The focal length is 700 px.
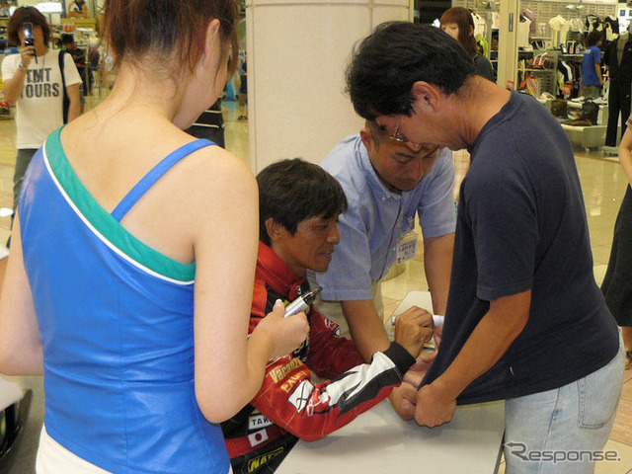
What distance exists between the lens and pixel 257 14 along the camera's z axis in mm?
3729

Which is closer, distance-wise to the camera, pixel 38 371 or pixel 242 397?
pixel 242 397

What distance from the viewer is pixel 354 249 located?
5.85 feet

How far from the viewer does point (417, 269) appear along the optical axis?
201 inches

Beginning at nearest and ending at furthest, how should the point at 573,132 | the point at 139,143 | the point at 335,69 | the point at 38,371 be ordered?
the point at 139,143, the point at 38,371, the point at 335,69, the point at 573,132

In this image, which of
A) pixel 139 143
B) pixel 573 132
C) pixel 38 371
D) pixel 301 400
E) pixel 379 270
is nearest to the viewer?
pixel 139 143

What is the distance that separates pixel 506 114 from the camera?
3.90 ft

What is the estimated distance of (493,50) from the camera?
949 centimetres

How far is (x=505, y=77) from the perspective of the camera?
25.2 feet

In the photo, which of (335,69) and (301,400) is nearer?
(301,400)

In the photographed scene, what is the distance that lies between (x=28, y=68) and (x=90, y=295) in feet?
13.1

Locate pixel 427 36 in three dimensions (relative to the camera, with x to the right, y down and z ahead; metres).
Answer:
(0.20, -0.36, 1.26)

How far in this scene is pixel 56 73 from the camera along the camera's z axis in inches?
175

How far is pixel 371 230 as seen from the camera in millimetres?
1896

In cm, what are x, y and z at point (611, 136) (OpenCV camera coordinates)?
(415, -141, 984)

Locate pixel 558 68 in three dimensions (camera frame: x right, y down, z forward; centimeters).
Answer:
(410, -285, 1187)

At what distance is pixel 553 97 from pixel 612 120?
2.21m

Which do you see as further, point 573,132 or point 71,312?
point 573,132

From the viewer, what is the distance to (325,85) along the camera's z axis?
3760 mm

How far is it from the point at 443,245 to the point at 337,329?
43cm

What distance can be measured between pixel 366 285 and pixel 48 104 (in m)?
3.35

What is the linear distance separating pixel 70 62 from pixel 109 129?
3982 mm

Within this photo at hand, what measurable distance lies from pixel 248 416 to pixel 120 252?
0.82m
